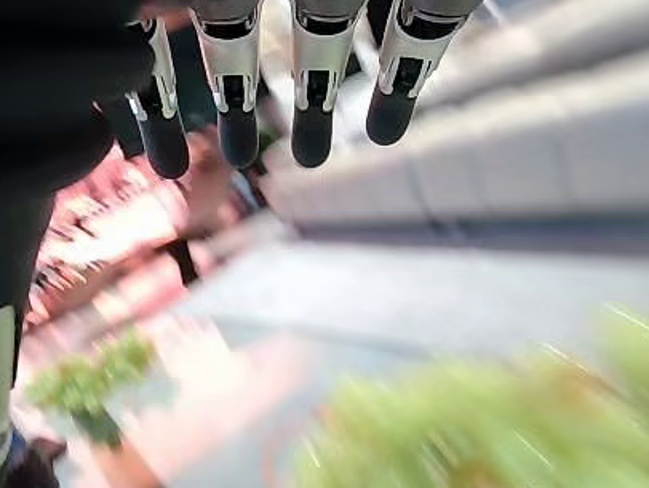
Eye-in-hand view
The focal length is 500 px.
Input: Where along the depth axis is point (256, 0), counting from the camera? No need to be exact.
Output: About 15 centimetres
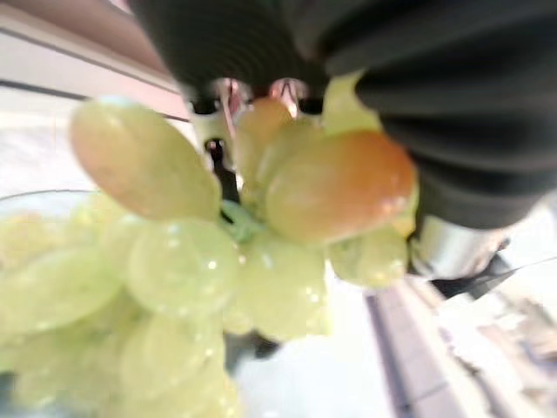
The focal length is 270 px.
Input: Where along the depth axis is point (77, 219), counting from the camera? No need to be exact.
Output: About 8 centimetres
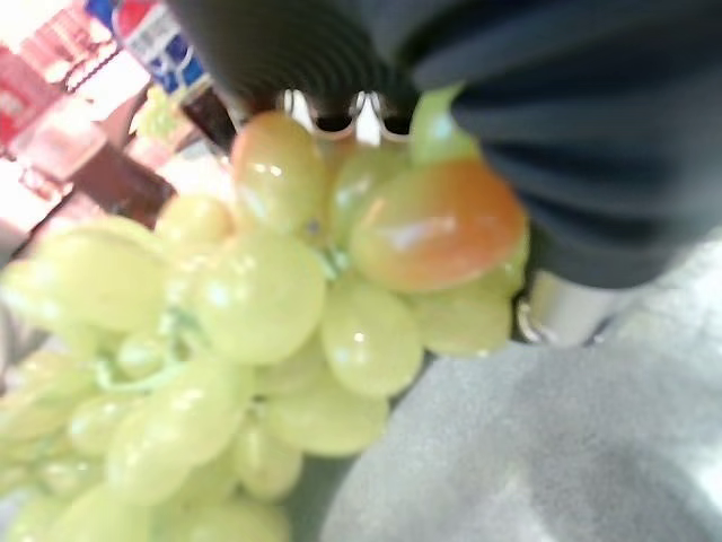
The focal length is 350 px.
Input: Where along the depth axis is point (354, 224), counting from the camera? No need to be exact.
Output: About 8 centimetres
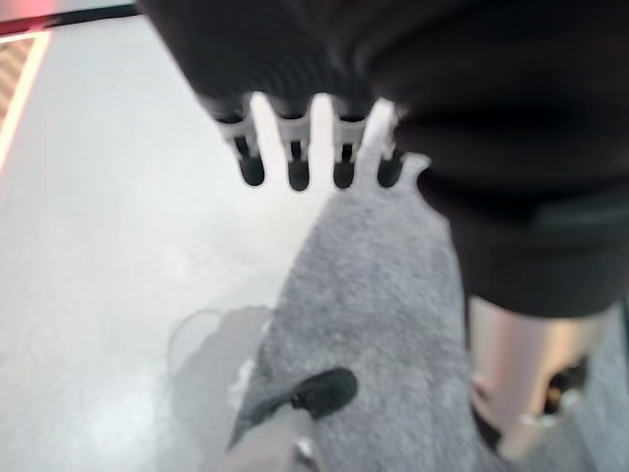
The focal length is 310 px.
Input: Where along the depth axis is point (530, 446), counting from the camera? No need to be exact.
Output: About 6 centimetres
